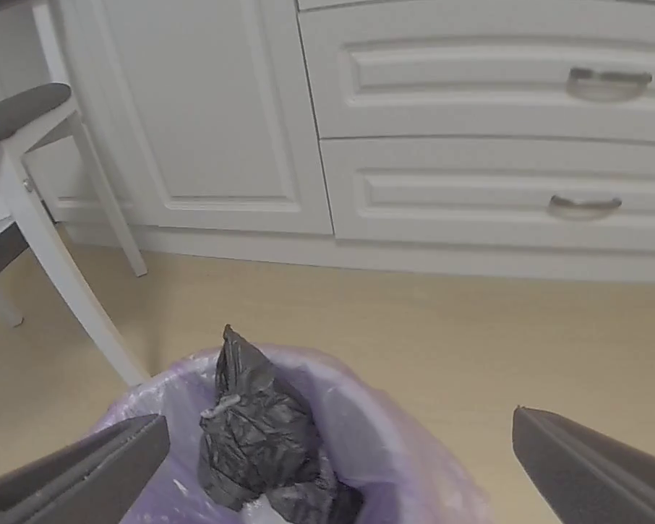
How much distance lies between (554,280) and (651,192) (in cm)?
22.1

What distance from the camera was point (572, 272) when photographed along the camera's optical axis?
57.6cm

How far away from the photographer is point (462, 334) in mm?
551

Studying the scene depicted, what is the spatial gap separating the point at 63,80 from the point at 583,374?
3.059 feet

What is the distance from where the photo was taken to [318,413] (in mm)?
251

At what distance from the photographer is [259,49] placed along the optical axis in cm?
47.1

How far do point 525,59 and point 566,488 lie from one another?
0.475 metres

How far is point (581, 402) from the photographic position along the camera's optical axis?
42.4 cm

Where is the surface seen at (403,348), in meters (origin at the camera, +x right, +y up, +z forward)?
(0.113, -0.130, 0.551)

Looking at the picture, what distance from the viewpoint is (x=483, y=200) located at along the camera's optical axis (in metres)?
0.531

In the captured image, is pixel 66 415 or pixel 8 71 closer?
pixel 66 415

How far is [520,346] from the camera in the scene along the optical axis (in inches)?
20.21

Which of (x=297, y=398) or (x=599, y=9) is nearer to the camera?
(x=297, y=398)

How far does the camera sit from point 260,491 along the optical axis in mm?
239

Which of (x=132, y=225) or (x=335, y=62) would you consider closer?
(x=335, y=62)

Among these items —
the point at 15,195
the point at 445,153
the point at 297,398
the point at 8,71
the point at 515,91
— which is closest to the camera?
the point at 297,398

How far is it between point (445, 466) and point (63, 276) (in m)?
0.395

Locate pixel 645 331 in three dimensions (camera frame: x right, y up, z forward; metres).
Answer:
(0.497, -0.118, 0.476)

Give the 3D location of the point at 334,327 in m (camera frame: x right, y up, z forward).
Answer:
(0.012, -0.105, 0.605)

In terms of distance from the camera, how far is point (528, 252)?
0.575 m

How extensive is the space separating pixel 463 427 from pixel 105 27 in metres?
0.804

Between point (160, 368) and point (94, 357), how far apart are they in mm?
153

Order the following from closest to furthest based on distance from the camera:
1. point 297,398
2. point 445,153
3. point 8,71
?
point 297,398 < point 445,153 < point 8,71
